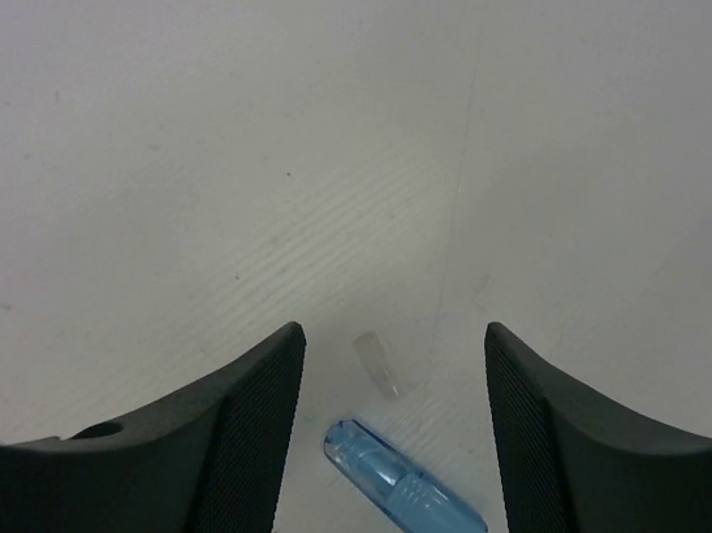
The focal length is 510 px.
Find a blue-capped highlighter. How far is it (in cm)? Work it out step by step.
Pixel: (430, 514)
Opposite edges: (385, 512), (423, 470)
Apparent size = sqrt((423 - 385)**2 + (512 - 470)**2) = 57 px
Real size ~ 2.4 cm
Depth = focal length * real size / apparent size = 510 * 2.4 / 57 = 21.5 cm
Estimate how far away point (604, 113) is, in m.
0.268
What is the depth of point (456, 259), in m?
0.246
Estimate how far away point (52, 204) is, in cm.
21.4
